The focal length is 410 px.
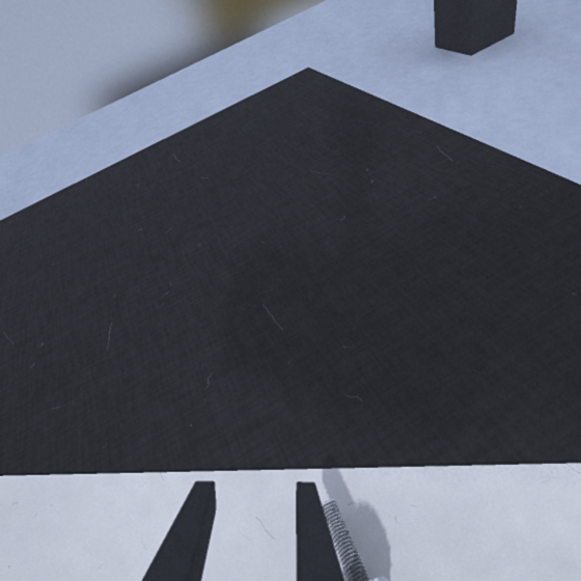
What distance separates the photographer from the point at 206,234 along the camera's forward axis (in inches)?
13.68

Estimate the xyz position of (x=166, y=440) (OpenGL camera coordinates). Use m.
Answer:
(-0.069, -0.083, -0.224)

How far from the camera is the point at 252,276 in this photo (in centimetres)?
29.5

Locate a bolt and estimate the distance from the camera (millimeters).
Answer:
(344, 545), 155 millimeters

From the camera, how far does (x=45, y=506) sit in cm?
21.8

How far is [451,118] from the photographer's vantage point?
2.015 m

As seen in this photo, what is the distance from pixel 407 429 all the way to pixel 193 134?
17.42 inches

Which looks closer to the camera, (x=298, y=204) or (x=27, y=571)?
(x=27, y=571)

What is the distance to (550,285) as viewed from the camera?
0.220m

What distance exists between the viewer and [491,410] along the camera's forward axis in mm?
186

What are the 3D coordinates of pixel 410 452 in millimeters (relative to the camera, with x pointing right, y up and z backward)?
(54, -73, -184)

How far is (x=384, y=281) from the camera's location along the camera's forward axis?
255 millimetres

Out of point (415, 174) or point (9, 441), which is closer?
point (9, 441)

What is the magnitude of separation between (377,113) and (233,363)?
0.972 ft

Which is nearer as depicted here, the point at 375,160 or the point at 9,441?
the point at 9,441

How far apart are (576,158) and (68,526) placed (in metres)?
1.939

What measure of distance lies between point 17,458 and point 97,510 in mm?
78

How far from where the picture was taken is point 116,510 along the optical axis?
0.204 m
